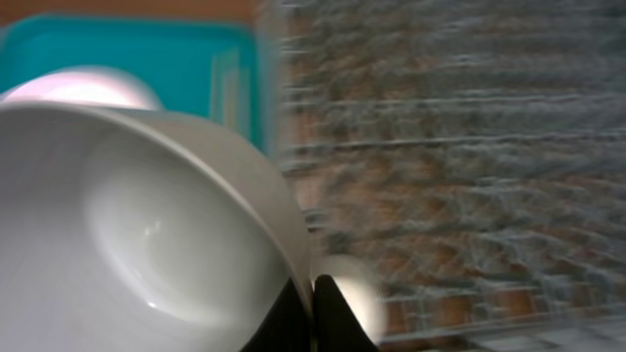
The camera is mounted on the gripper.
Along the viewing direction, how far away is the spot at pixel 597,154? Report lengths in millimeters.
365 mm

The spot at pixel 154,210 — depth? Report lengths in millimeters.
134 mm

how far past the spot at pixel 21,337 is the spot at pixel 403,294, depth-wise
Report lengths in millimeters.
209 mm

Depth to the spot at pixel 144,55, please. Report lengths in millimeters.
381 mm

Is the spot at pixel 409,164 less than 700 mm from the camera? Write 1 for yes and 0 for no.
1

